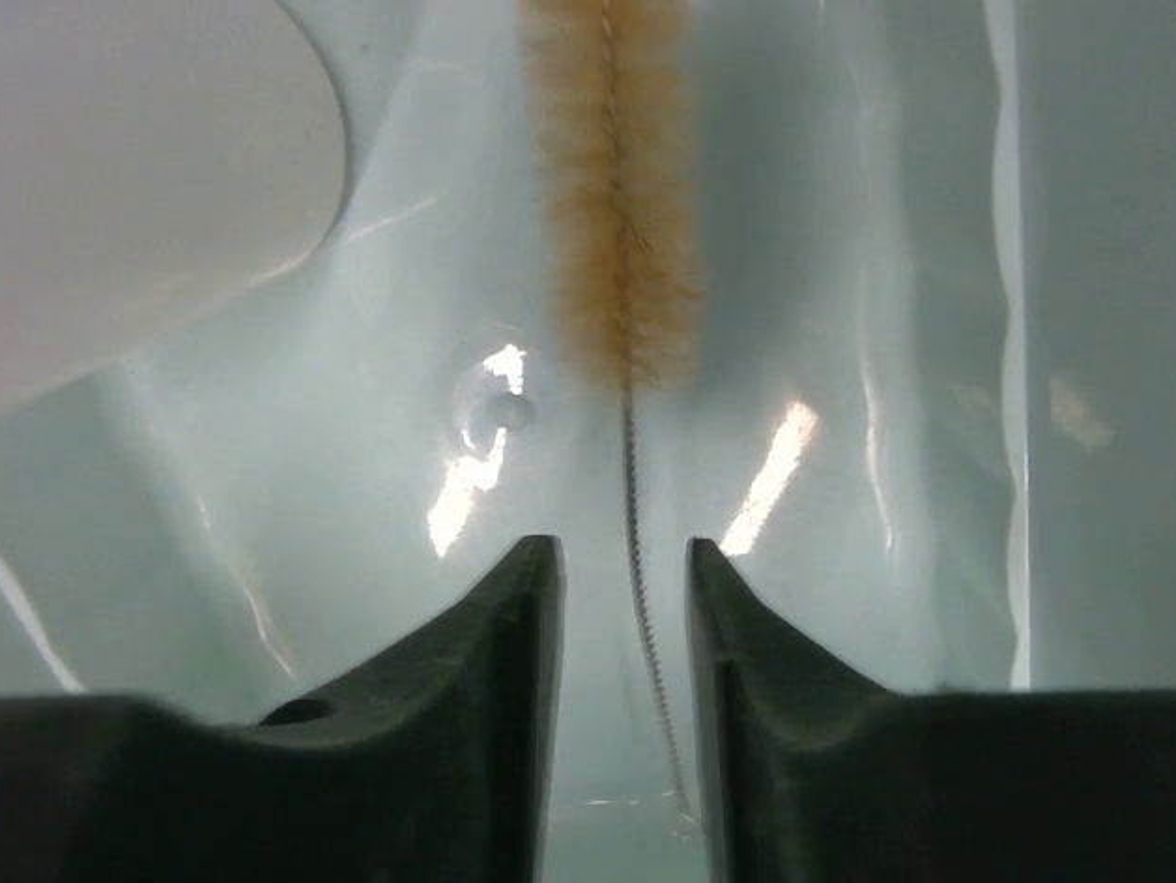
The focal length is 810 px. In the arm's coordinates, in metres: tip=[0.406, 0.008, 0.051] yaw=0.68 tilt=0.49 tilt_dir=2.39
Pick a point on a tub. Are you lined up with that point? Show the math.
Tub: pixel (1163, 376)
Where the gripper would land: (638, 486)
Error right in the picture: about 0.109 m
Error up in the picture: about 0.024 m
Picture right, in the arm's axes = (cos(yaw), sin(yaw)) = (cos(0.68), sin(0.68)) = (0.778, 0.629)
Picture up, in the arm's axes = (-sin(yaw), cos(yaw)) = (-0.629, 0.778)
Move = error right * picture right + error up * picture up = 0.109 * (0.778, 0.629) + 0.024 * (-0.629, 0.778) = (0.070, 0.087) m
New position = tip + move = (0.406, 0.008) + (0.070, 0.087) = (0.476, 0.095) m
Length of the move = sqrt(0.070^2 + 0.087^2) = 0.112 m
Lined up (within 0.02 m)? 0.112 >= 0.02, so no
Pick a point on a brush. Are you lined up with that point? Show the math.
Brush: pixel (614, 189)
Where the gripper would land: (638, 486)
Error right in the picture: about -0.004 m
Error up in the picture: about 0.062 m
Picture right, in the arm's axes = (cos(yaw), sin(yaw)) = (cos(0.68), sin(0.68)) = (0.778, 0.629)
Picture up, in the arm's axes = (-sin(yaw), cos(yaw)) = (-0.629, 0.778)
Move = error right * picture right + error up * picture up = -0.004 * (0.778, 0.629) + 0.062 * (-0.629, 0.778) = (-0.042, 0.046) m
New position = tip + move = (0.406, 0.008) + (-0.042, 0.046) = (0.364, 0.054) m
Length of the move = sqrt((-0.042)^2 + 0.046^2) = 0.062 m
Lined up (within 0.02 m)? 0.062 >= 0.02, so no
